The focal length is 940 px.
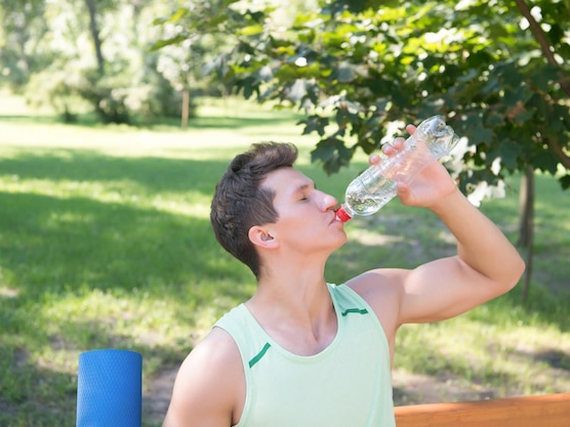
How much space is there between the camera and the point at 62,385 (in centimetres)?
432

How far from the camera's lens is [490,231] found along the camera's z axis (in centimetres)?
209

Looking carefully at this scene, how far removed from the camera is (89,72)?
26.0 meters

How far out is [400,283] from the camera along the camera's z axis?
84.4 inches

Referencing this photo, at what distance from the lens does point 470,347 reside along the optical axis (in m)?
5.40

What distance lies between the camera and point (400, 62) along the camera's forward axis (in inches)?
159

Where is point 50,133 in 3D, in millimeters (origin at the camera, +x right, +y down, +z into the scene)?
(-5666, -1934, 22686)

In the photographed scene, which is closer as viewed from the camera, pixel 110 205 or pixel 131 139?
pixel 110 205

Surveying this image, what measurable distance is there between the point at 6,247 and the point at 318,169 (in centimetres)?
907

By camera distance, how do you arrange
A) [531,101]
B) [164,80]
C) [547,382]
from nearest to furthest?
[531,101] → [547,382] → [164,80]

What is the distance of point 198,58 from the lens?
2684 centimetres

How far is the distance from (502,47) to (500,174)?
677mm

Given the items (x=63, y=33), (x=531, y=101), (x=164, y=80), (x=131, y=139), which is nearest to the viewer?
(x=531, y=101)

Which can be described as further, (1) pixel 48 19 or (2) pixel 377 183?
(1) pixel 48 19

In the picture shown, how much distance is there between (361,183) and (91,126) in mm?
23760

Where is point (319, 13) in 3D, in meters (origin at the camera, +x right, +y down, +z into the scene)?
(0.14, -0.80, 3.77)

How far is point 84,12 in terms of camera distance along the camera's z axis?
4351 cm

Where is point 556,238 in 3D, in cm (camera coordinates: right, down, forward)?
(274, 25, 953)

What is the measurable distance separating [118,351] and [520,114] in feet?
6.86

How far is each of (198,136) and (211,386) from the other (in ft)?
73.7

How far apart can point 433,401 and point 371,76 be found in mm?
1638

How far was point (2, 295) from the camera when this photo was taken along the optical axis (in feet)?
19.5

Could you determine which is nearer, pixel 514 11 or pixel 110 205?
pixel 514 11
